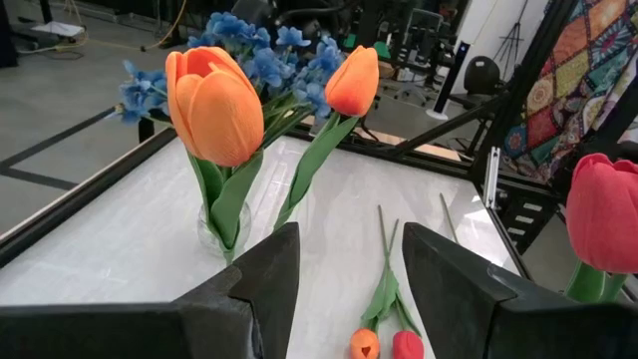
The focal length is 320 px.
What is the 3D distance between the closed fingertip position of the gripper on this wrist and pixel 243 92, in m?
0.063

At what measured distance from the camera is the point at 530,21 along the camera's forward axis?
13.037ft

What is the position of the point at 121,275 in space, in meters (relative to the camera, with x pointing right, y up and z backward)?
(-0.253, -0.117, -0.402)

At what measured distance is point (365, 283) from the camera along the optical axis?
0.481 meters

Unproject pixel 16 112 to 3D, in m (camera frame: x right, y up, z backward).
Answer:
(-2.101, 0.483, -2.197)

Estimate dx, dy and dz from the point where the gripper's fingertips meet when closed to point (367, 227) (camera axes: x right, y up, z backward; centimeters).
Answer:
(7.2, -6.4, -48.3)

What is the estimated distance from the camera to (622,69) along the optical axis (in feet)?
8.012

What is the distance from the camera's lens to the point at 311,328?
1.316 ft

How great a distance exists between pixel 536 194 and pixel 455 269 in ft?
3.083

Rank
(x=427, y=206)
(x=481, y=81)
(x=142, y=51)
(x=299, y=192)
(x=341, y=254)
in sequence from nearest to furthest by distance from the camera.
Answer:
(x=299, y=192) → (x=341, y=254) → (x=427, y=206) → (x=481, y=81) → (x=142, y=51)

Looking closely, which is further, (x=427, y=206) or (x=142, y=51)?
(x=142, y=51)

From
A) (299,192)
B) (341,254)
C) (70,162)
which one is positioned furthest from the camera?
(70,162)

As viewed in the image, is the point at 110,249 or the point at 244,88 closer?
the point at 244,88

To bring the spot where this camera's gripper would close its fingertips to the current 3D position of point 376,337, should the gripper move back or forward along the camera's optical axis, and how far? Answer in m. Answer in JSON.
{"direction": "forward", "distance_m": 0.269}

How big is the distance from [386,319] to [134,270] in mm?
338

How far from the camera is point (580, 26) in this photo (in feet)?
9.709

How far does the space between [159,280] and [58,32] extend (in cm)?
416.2

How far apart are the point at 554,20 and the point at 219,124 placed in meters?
0.800

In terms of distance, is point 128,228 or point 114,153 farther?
point 114,153

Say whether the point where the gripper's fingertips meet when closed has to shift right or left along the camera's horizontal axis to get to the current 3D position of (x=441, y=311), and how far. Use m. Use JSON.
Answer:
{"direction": "right", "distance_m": 0.019}

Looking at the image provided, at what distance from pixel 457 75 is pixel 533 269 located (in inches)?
76.30

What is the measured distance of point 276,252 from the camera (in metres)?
0.081

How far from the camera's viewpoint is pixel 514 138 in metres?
3.542

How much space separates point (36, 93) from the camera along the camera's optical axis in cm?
245.9

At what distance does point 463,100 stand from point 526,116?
3.589ft

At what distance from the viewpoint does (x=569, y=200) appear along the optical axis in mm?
134

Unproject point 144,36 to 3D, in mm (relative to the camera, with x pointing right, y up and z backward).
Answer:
(-2357, 1932, -4228)
